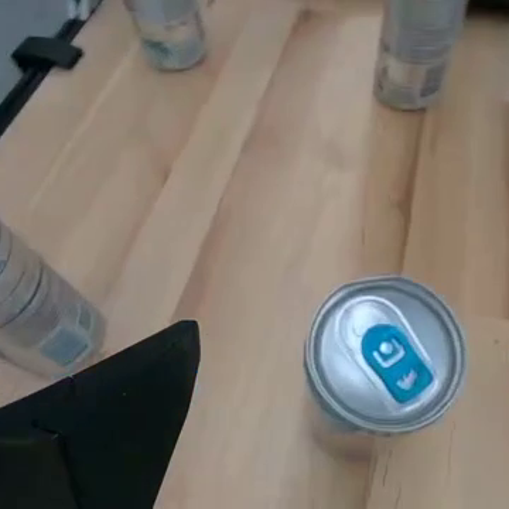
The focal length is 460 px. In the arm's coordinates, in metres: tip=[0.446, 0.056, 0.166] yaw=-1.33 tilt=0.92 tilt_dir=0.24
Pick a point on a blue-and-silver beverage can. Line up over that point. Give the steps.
Blue-and-silver beverage can: pixel (386, 351)
Spot straight below the gripper: (353, 380)
Offset right in the picture ≈ 0.011 m
Offset up in the picture ≈ 0.010 m
Picture right, in the arm's axes = (cos(yaw), sin(yaw)) = (cos(-1.33), sin(-1.33)) = (0.238, -0.971)
Picture up, in the arm's axes = (-sin(yaw), cos(yaw)) = (0.971, 0.238)
Move = offset right × picture right + offset up × picture up = 0.011 × (0.238, -0.971) + 0.010 × (0.971, 0.238) = (0.012, -0.008) m
New position = tip + move = (0.446, 0.056) + (0.012, -0.008) = (0.458, 0.048) m
Length of the move = √(0.012² + (-0.008)²) = 0.014 m
Already lined up (within 0.02 m)? 0.014 < 0.02, so yes
